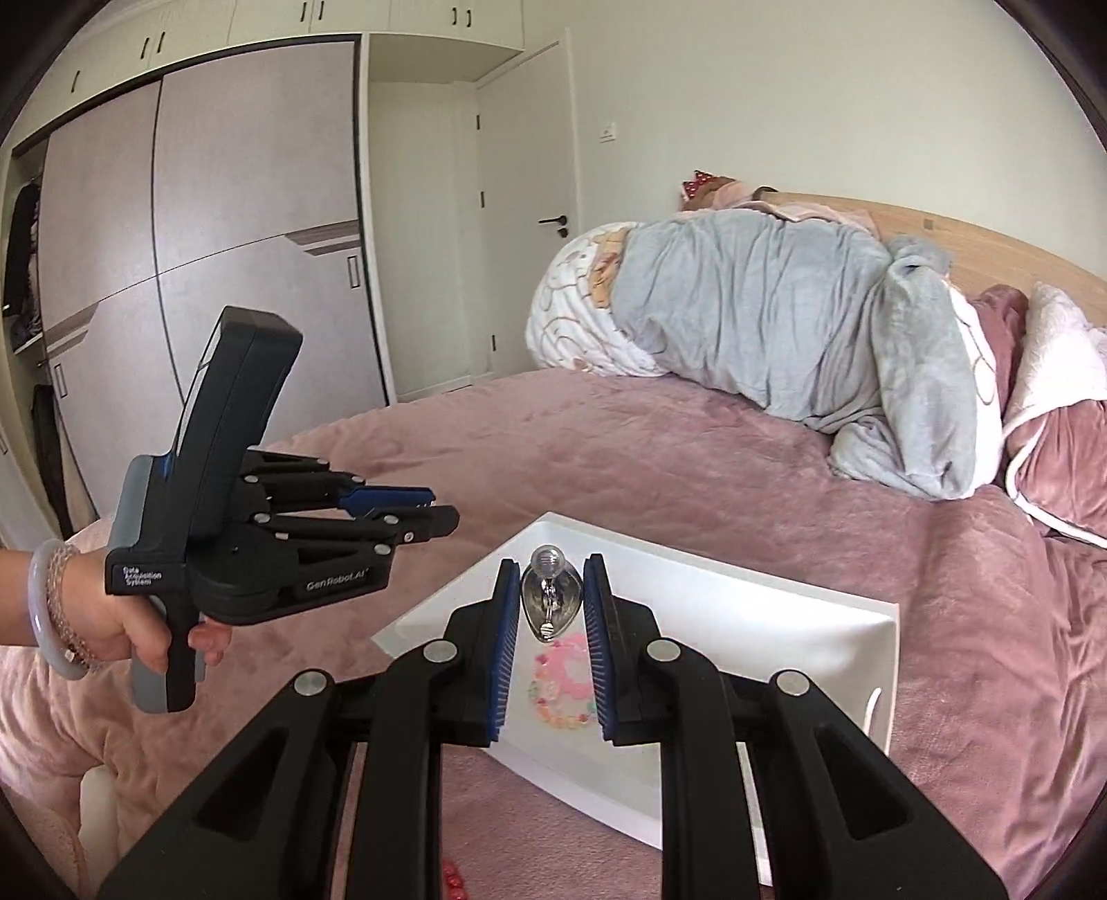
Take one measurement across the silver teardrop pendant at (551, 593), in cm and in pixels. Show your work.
Physical size: about 2.8 cm
Edges: (547, 545), (556, 637)
Size in pixels = sqrt((556 - 547)^2 + (637 - 545)^2) = 92 px
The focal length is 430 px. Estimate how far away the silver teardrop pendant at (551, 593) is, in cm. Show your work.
Distance from the camera = focal length * physical size / size in pixels = 430 * 2.8 / 92 = 13.1 cm
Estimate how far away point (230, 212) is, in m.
1.084
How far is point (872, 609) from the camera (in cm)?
20.1
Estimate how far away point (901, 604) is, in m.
0.289
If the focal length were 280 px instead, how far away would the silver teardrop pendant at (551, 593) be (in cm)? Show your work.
Distance from the camera = focal length * physical size / size in pixels = 280 * 2.8 / 92 = 8.5 cm
